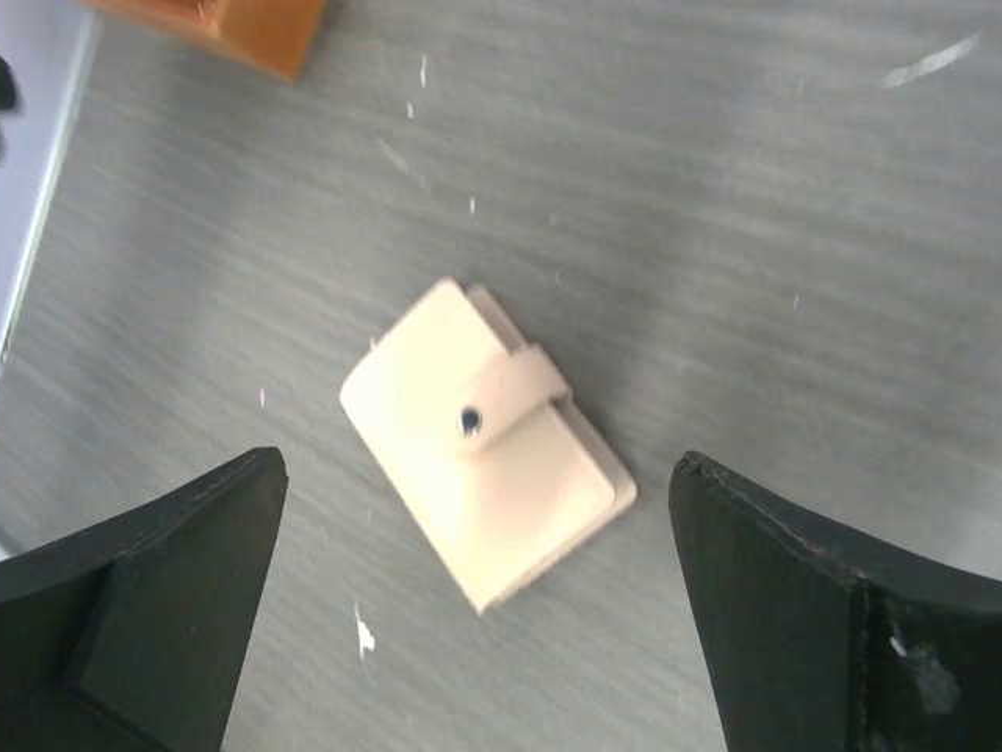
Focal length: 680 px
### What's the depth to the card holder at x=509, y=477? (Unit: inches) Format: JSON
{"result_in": 9.3}

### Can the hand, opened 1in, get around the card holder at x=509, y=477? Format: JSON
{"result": false}

